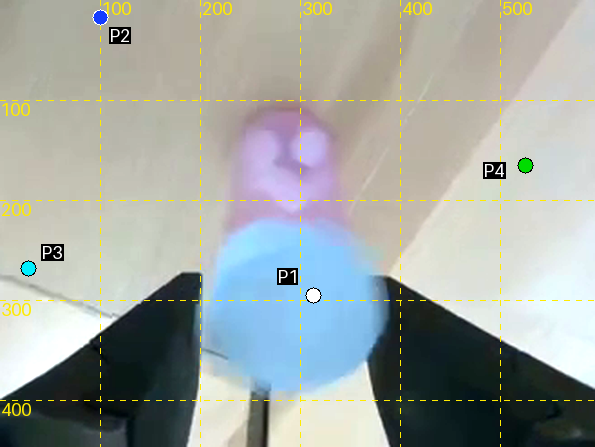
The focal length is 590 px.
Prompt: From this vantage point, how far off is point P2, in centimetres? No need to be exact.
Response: 12 centimetres

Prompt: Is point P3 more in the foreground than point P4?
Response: yep

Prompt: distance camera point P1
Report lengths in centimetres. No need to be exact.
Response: 9 centimetres

